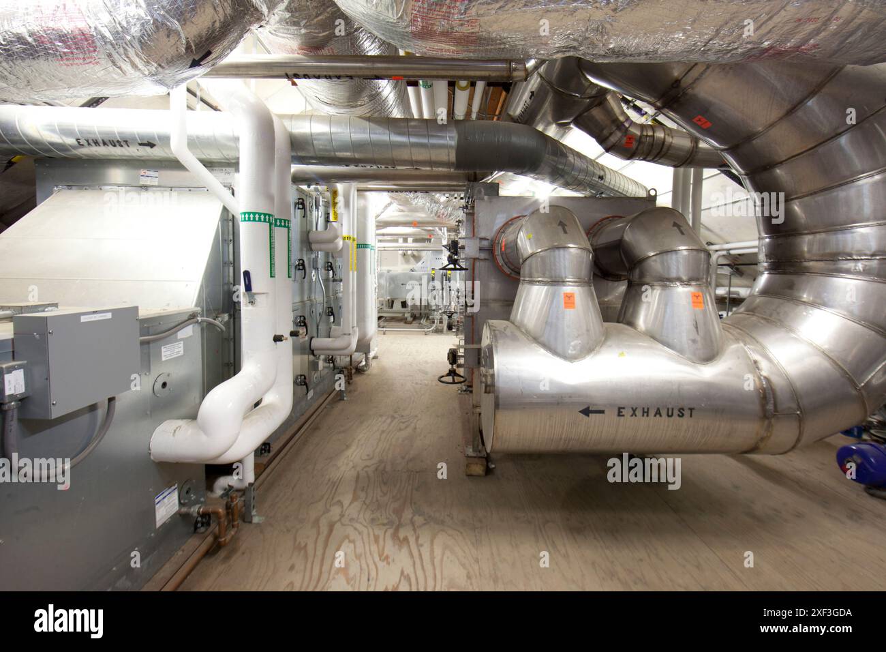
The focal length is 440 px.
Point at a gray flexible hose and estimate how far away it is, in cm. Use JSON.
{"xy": [180, 327], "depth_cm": 215.8}
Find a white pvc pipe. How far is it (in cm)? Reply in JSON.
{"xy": [253, 303], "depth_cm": 250.3}
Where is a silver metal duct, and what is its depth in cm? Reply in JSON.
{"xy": [368, 67], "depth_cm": 225.7}
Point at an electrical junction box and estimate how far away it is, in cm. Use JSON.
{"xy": [75, 357], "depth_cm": 159.1}
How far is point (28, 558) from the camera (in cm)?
154.2
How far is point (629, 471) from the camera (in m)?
3.143
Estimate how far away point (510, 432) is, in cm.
222.0
